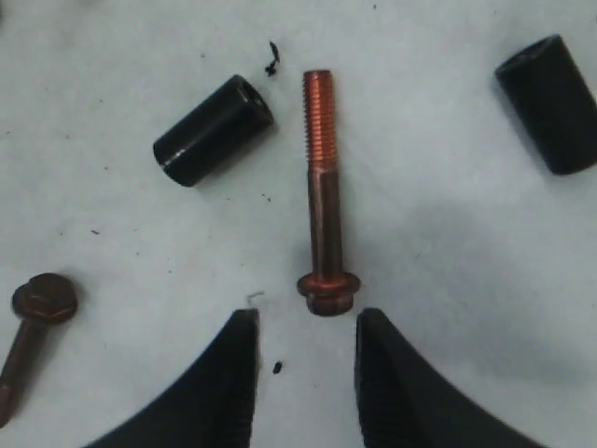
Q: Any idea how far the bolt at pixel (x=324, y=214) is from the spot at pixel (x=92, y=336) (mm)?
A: I get 120 millimetres.
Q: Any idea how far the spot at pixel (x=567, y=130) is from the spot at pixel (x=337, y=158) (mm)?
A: I get 69 millimetres.
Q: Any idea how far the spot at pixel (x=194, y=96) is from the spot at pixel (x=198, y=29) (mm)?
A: I get 22 millimetres.
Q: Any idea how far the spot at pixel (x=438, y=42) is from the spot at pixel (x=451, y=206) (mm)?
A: I get 53 millimetres.
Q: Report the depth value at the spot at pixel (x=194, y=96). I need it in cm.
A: About 15.9 centimetres from the camera.
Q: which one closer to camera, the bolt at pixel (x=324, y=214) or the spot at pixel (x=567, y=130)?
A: Pretty sure it's the spot at pixel (x=567, y=130).
